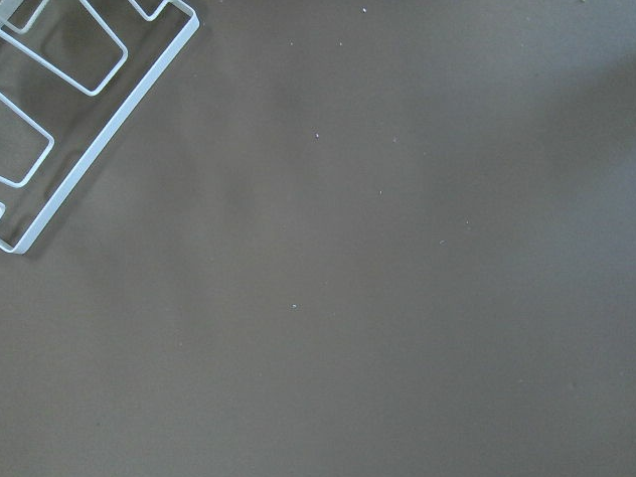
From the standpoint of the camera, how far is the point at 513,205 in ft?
1.19

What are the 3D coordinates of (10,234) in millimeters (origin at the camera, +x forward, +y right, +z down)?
(349, -230, -3)

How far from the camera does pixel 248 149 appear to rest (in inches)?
14.23

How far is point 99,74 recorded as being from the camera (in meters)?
0.36

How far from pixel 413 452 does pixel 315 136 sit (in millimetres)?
246

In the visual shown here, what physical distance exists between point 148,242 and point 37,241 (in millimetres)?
82

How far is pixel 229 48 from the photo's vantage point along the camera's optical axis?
37.1 cm

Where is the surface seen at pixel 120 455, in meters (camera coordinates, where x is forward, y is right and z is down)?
(0.332, -0.141, 0.155)

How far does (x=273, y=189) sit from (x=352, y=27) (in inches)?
5.75

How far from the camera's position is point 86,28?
0.37 m

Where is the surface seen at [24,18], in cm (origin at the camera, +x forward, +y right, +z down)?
(36.9, -23.2, -17.4)

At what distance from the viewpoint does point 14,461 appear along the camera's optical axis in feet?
1.08

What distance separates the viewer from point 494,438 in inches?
13.40

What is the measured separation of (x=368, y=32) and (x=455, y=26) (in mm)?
70

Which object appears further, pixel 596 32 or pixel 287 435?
pixel 596 32

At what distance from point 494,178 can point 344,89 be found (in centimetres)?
13.6

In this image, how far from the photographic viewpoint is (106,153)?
35.8cm

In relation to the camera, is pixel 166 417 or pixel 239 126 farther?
pixel 239 126

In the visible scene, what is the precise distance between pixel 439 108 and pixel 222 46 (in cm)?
17.7

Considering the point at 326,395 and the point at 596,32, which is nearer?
the point at 326,395

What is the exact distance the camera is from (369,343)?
346mm
